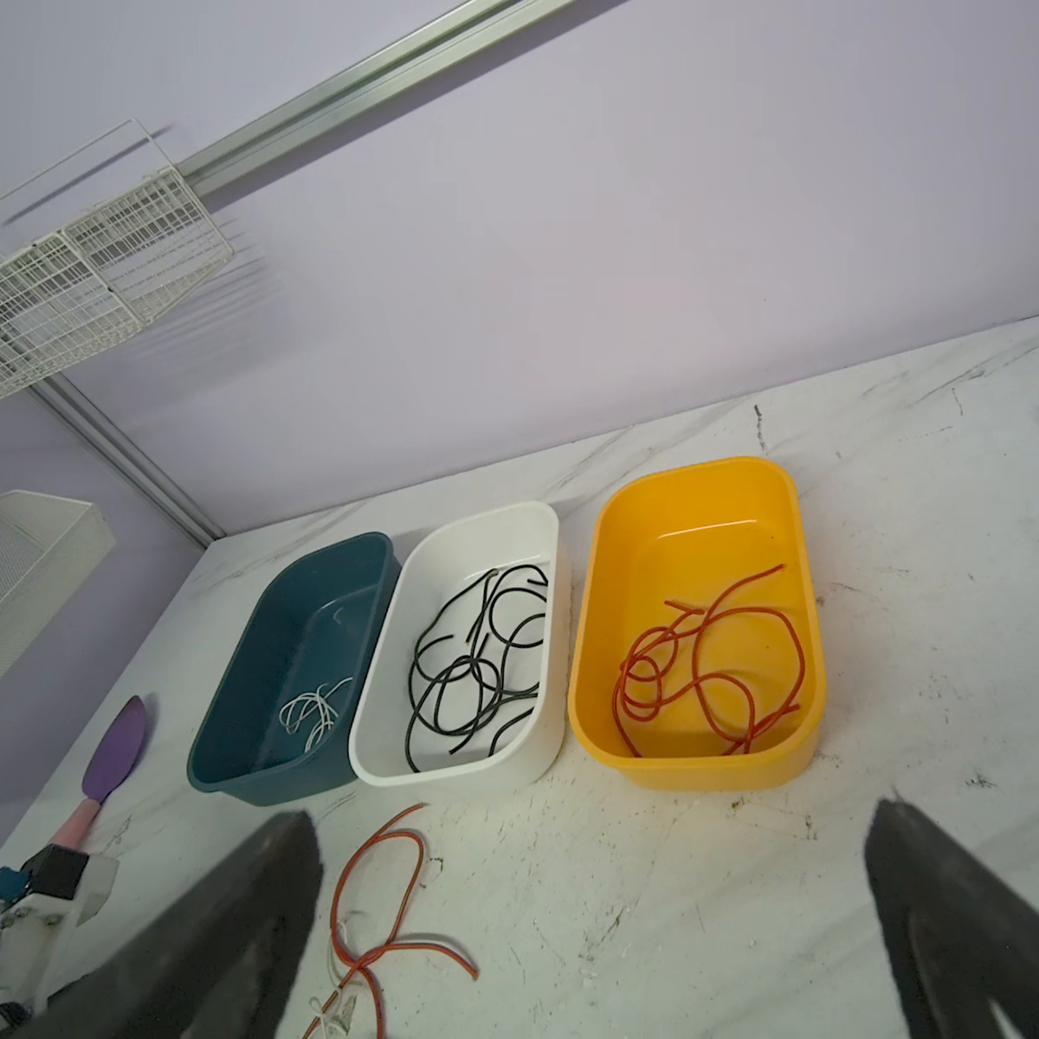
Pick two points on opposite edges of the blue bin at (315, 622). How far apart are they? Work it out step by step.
True size ≈ 24.8 cm
Edge pixels: (262, 805), (319, 550)
Apparent size = √((319 − 262)² + (805 − 550)²) = 261 px
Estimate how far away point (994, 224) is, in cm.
53.7
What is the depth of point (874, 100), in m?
0.485
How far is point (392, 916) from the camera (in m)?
0.405
